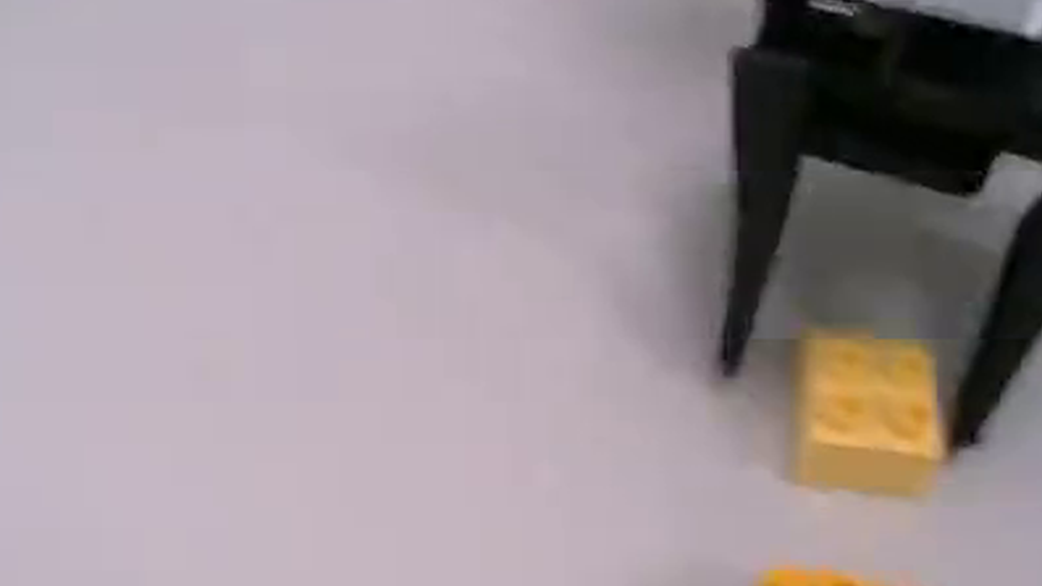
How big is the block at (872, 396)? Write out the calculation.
Actual span: about 3.9 cm
Edge pixels: (867, 490), (876, 341)
Span in pixels = sqrt((876 - 867)^2 + (490 - 341)^2) = 149 px
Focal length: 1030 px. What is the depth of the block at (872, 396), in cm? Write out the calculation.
Depth = focal length * actual span / span in pixels = 1030 * 3.9 / 149 = 27.0 cm
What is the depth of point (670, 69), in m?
0.374
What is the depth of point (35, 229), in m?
0.328
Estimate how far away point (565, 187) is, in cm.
33.5
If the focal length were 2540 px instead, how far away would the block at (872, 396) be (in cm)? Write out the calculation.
Depth = focal length * actual span / span in pixels = 2540 * 3.9 / 149 = 66.5 cm
